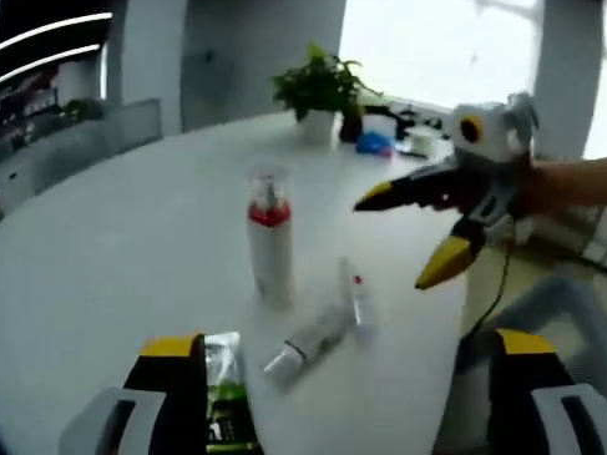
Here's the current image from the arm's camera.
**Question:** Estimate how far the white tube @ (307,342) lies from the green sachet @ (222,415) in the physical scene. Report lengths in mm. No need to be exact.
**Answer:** Around 115 mm.

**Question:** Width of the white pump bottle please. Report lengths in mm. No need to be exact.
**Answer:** Just about 45 mm.

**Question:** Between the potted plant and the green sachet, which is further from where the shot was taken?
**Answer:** Probably the potted plant.

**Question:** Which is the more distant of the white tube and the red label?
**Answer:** The red label, it's more distant.

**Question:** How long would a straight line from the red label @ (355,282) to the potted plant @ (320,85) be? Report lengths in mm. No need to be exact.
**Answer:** It's about 792 mm.

